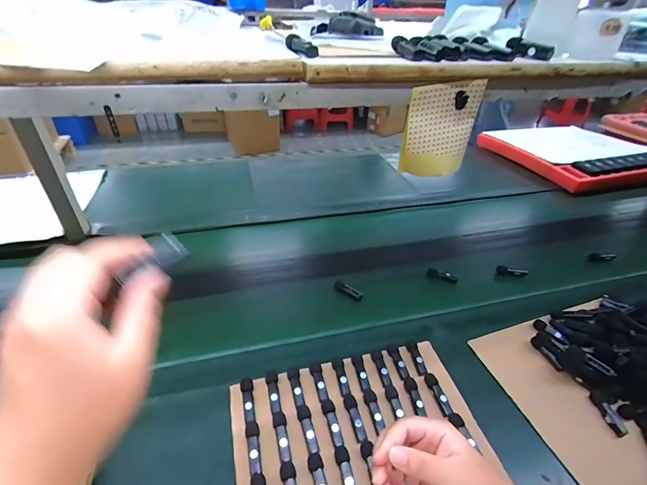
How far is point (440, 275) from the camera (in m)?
0.784
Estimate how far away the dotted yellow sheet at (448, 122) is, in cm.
46.2
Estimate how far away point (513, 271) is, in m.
0.796
